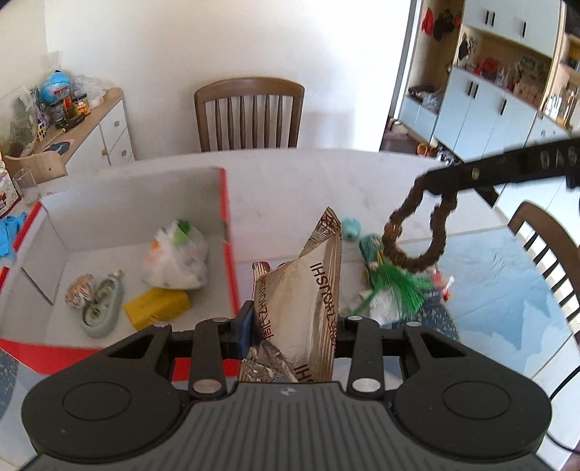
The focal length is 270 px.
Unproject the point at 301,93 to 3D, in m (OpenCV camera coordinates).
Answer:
(0.058, -0.616, 1.009)

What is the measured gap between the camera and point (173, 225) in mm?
277

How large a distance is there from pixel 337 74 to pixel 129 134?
1005 millimetres

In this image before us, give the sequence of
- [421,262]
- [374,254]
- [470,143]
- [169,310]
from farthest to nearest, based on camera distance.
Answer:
[470,143] > [374,254] > [169,310] > [421,262]

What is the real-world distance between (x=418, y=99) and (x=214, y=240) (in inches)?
119.12

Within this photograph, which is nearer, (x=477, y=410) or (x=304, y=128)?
(x=477, y=410)

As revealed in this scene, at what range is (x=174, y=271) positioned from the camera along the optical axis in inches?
10.16

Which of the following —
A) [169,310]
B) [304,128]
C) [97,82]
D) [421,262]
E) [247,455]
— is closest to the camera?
[247,455]

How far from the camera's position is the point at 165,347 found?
79 millimetres

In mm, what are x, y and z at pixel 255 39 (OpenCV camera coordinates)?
(-132, -834, 887)

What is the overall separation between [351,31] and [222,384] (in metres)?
1.339

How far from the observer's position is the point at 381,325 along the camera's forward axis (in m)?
0.296

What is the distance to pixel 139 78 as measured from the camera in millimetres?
867

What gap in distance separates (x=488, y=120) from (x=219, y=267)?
7.895 feet

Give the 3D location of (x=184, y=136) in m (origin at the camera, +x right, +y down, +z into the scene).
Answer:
(-0.475, -0.487, 1.126)

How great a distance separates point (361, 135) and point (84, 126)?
1.301 meters

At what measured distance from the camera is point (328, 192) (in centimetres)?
47.7

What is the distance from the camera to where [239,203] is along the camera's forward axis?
1.444 ft

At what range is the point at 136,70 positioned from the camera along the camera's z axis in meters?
0.835

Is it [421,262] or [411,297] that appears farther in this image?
[411,297]

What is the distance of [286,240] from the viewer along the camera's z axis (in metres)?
0.389

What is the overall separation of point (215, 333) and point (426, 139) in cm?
301.8

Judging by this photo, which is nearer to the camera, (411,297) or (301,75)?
(411,297)
